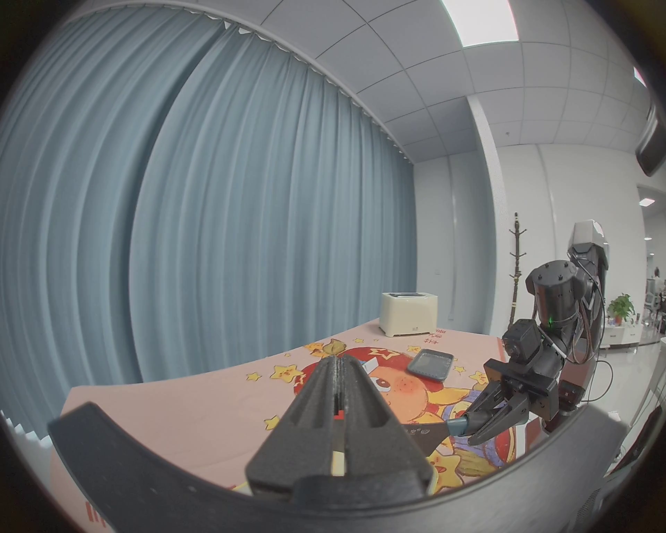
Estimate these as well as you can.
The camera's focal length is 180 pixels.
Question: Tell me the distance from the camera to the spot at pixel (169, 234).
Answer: Approx. 2.1 feet

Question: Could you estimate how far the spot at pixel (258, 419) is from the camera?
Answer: Approx. 0.8 feet

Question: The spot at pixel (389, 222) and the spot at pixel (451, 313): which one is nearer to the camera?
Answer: The spot at pixel (389, 222)

